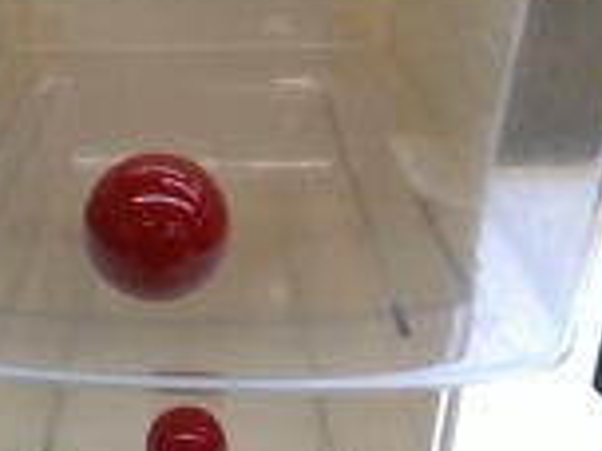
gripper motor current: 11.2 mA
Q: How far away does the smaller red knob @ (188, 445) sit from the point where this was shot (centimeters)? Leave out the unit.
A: 18.0
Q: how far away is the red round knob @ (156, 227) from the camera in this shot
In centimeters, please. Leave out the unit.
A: 9.6
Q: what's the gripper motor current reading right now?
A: the gripper motor current is 11.2 mA.
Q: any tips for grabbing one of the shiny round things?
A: close the gripper gently around its middle, since the smooth surface could slip.
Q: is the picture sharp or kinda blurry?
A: it's kinda blurry and low in detail.
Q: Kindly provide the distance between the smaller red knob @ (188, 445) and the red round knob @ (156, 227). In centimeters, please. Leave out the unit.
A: 9.6
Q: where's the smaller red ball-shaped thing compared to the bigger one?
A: below the bigger one in the view
